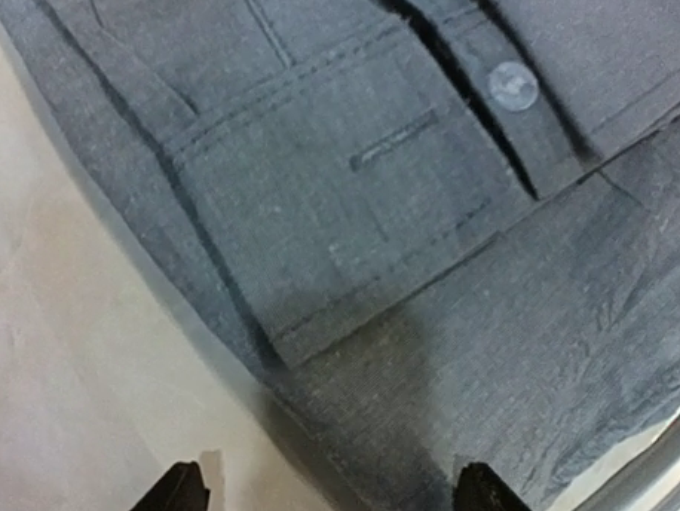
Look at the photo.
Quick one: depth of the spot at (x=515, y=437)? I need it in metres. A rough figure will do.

0.11 metres.

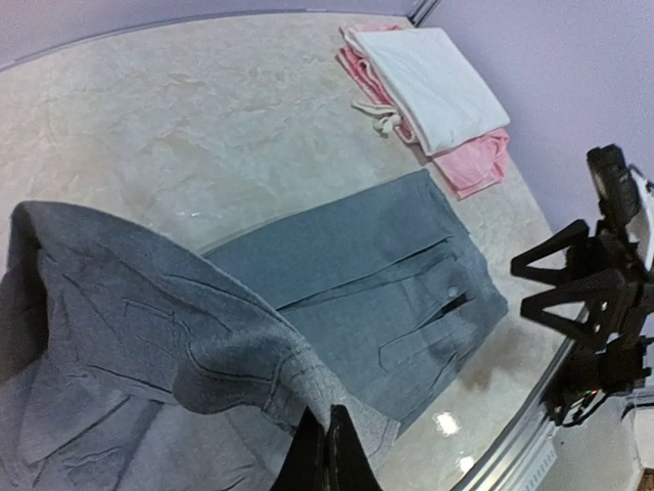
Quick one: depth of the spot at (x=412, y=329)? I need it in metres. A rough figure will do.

0.36 metres.

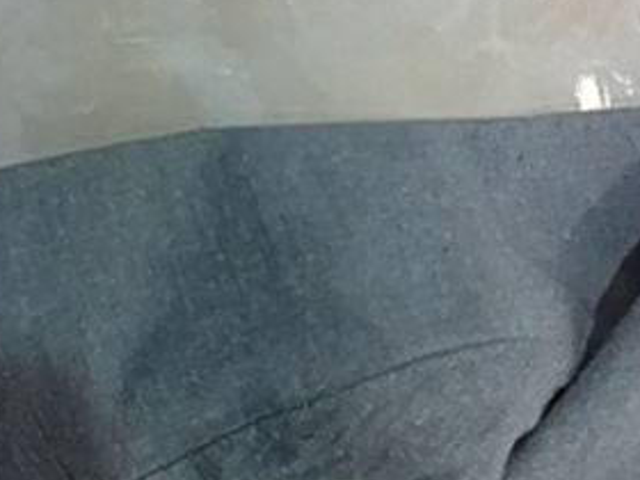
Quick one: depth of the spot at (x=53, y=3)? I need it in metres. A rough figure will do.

0.15 metres.

